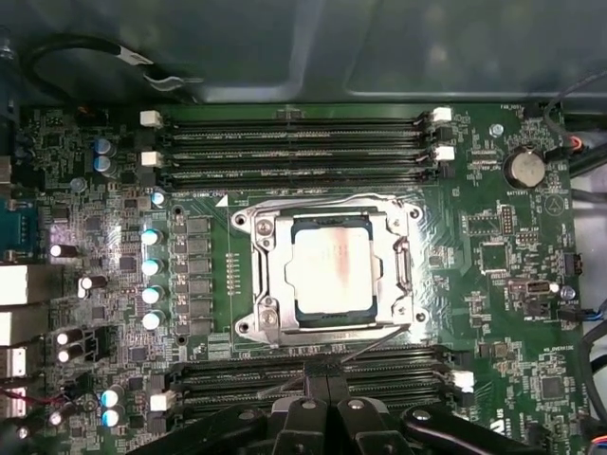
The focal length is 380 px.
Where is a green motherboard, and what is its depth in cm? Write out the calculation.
Position in the image: (344, 180)
Edge pixels: (66, 279), (577, 279)
Apparent size = 577 - 66 = 511 px
Real size ~ 27.7 cm
Distance = focal length * real size / apparent size = 380 * 27.7 / 511 = 20.6 cm
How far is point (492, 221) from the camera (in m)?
0.211
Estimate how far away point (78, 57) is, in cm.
15.1
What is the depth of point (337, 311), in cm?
19.1
